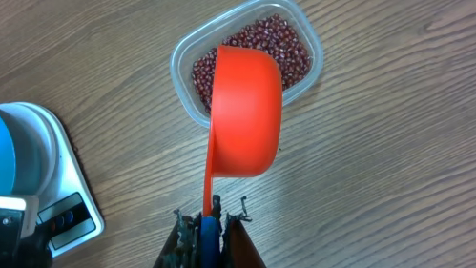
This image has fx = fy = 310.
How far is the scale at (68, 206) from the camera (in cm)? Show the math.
Real size: about 20.6 cm
Edges: (20, 102), (80, 244)
Apparent size = sqrt((80 - 20)^2 + (244 - 102)^2) = 154 px
Distance = focal length * real size / apparent size = 310 * 20.6 / 154 = 41.5 cm
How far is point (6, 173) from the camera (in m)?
0.408
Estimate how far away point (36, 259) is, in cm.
31.3
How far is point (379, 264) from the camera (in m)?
0.354
